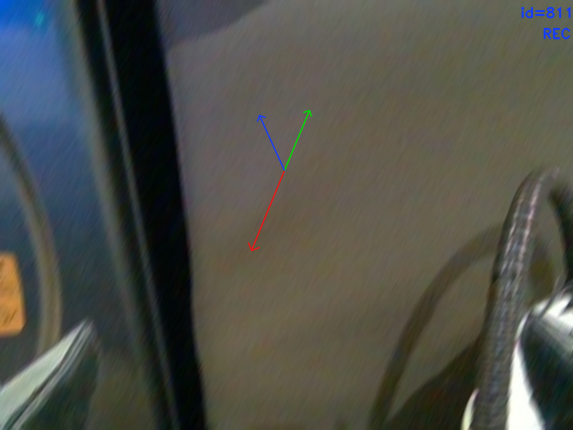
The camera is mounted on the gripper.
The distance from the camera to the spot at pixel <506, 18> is two hundred thirty-three millimetres.
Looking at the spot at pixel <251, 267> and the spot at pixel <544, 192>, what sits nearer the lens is the spot at pixel <544, 192>.
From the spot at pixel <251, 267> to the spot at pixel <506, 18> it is one hundred eighty-two millimetres.
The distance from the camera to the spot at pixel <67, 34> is two hundred seventeen millimetres.
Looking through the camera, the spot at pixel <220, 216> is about two hundred eighty-seven millimetres away.
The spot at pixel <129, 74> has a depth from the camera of two hundred fifty-five millimetres.
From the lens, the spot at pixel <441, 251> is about two hundred ninety-six millimetres away.
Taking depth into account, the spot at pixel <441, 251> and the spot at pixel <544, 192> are one hundred one millimetres apart.
